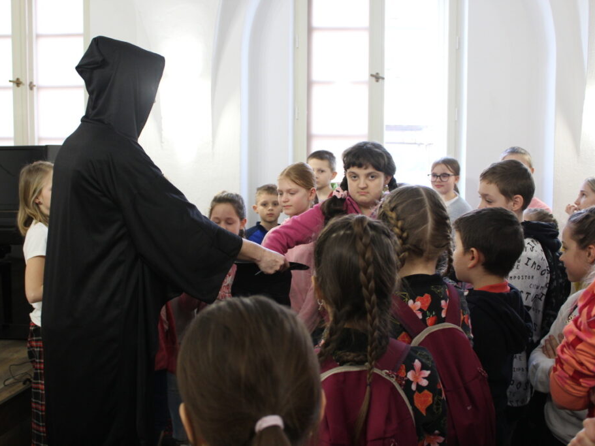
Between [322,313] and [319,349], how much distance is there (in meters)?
0.60

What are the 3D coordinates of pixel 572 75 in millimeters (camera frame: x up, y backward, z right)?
(1290, -5022, 2403)

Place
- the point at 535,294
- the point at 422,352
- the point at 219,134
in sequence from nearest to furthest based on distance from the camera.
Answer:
1. the point at 422,352
2. the point at 535,294
3. the point at 219,134

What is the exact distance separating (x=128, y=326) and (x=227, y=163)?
3.56m

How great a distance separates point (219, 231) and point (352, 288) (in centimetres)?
82

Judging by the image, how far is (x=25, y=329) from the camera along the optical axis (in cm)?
385

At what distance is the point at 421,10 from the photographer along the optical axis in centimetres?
568

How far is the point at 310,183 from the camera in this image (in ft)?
10.3

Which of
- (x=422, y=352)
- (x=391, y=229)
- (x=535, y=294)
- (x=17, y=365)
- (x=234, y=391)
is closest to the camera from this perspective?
(x=234, y=391)

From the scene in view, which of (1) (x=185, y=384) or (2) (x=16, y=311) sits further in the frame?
(2) (x=16, y=311)

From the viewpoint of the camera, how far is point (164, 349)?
230 centimetres

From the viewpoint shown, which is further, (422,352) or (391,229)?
(391,229)

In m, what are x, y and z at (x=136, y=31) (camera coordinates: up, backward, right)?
(1.76, -5.23, -1.48)

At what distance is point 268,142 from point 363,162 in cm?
344

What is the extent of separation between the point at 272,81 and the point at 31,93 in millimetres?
2529

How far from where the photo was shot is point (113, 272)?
191 centimetres

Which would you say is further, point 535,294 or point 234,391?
point 535,294

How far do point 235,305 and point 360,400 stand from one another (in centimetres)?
45

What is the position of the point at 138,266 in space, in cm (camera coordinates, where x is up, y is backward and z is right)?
(-15, -194, -54)

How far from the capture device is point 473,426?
149 cm

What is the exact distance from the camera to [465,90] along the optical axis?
5351 mm

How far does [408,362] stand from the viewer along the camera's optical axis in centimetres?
125

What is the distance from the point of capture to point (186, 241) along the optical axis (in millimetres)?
1917
